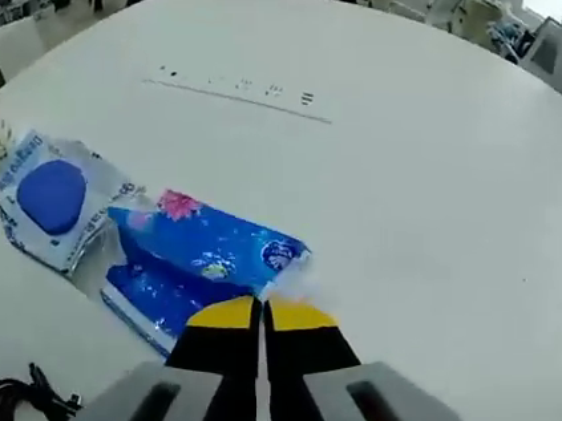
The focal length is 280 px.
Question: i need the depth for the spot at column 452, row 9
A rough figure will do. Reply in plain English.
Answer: The picture puts the spot at column 452, row 9 at a depth of 130 cm.

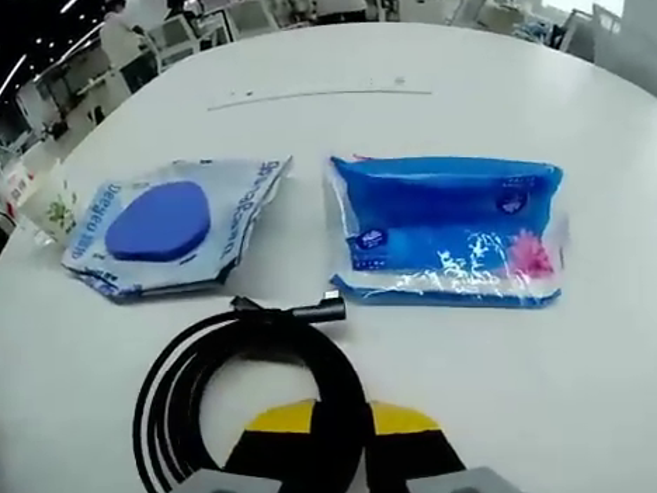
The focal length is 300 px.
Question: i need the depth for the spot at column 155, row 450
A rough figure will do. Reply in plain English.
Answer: The picture puts the spot at column 155, row 450 at a depth of 10 cm.

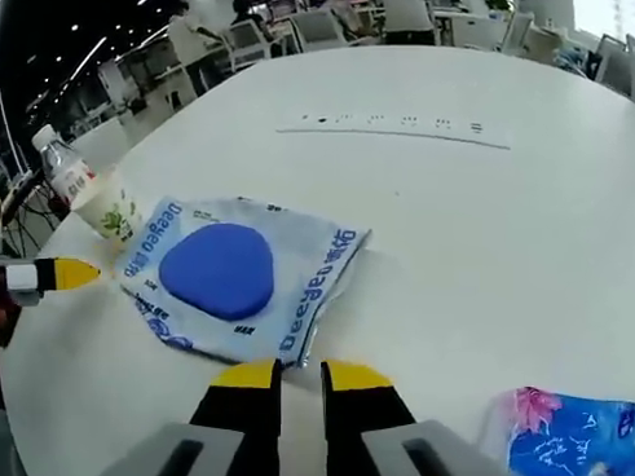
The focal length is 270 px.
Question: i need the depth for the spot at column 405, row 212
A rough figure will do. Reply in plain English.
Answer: The picture puts the spot at column 405, row 212 at a depth of 20 cm.

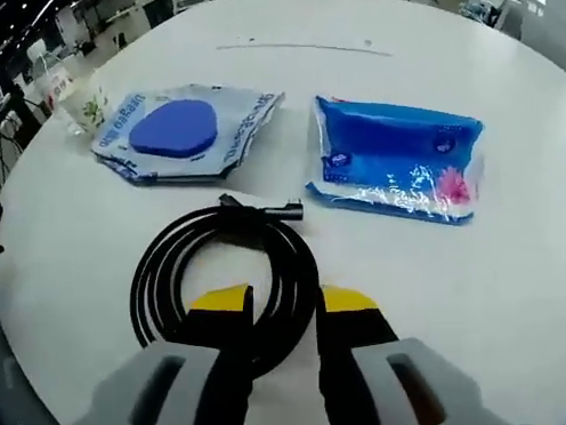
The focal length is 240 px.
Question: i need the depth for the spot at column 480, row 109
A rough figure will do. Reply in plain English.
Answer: The picture puts the spot at column 480, row 109 at a depth of 20 cm.

